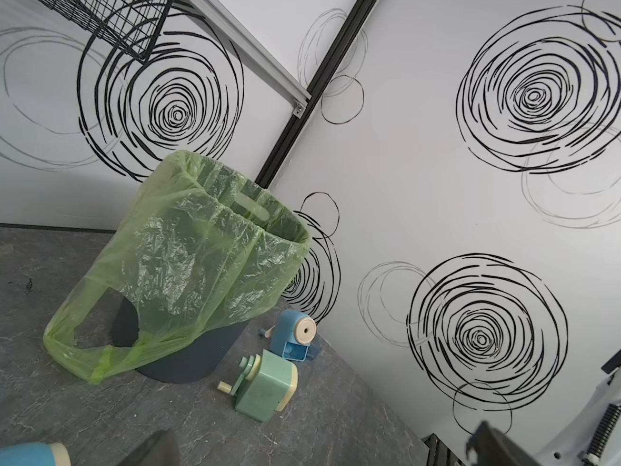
<question>fingertips to the green bag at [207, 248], forward component along the approach axis only? Give it in inches. Roughly is fine.</question>
<answer>9 in</answer>
<question>Identify whether the green bag is left or right of the gripper in the image.</question>
<answer>left</answer>
